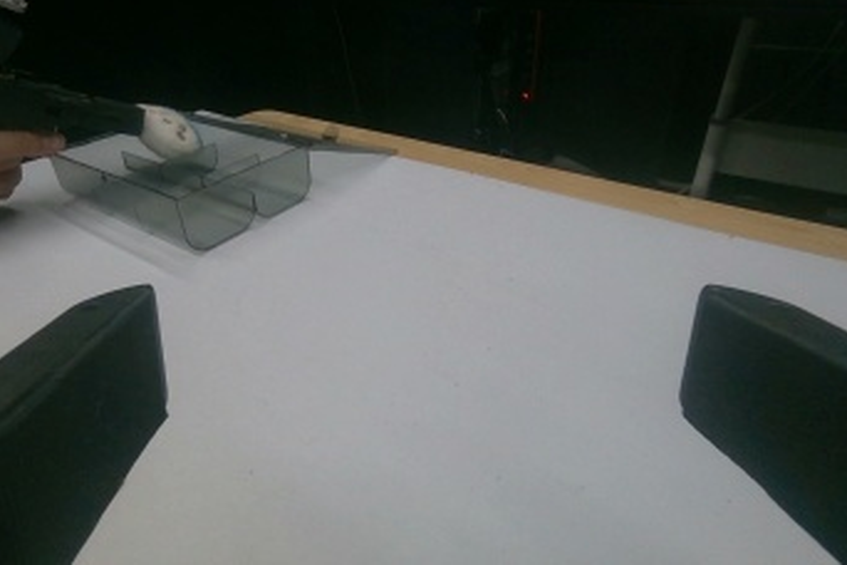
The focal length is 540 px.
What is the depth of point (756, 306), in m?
0.082
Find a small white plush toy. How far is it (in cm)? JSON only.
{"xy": [169, 137], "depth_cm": 46.2}
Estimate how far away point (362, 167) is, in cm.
50.2
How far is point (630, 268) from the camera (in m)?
0.333
